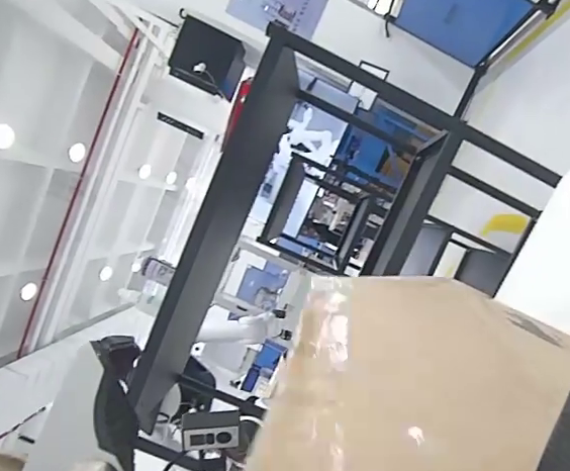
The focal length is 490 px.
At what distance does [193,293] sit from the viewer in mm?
944

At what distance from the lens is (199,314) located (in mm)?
1094

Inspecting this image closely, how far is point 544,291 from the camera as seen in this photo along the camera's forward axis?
0.550m

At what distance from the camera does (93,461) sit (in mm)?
81

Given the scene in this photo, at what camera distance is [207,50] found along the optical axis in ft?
11.794

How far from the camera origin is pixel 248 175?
97.6 centimetres

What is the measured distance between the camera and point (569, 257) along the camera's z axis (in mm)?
523
